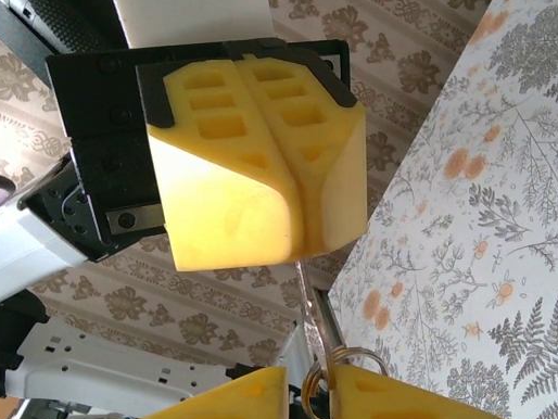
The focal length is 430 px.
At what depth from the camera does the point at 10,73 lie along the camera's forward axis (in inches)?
24.85

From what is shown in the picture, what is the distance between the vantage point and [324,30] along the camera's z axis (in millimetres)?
645

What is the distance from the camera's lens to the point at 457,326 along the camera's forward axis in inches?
14.57

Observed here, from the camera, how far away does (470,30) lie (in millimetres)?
658

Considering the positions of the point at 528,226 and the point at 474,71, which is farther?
the point at 474,71

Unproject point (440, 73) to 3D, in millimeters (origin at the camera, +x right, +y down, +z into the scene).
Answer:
(260, -220, 674)

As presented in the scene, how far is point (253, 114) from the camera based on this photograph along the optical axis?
0.096 m

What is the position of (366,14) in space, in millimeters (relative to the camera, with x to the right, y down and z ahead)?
(133, -296, 643)

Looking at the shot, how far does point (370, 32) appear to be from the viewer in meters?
0.650

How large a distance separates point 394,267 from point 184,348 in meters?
0.451

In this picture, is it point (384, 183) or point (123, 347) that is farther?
point (384, 183)

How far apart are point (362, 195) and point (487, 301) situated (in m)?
0.305

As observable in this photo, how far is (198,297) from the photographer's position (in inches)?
29.69

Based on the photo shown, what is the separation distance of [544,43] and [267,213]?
0.468 meters

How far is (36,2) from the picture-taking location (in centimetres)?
18.4

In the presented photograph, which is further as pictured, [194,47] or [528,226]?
[528,226]

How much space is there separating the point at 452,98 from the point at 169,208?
1.823 ft
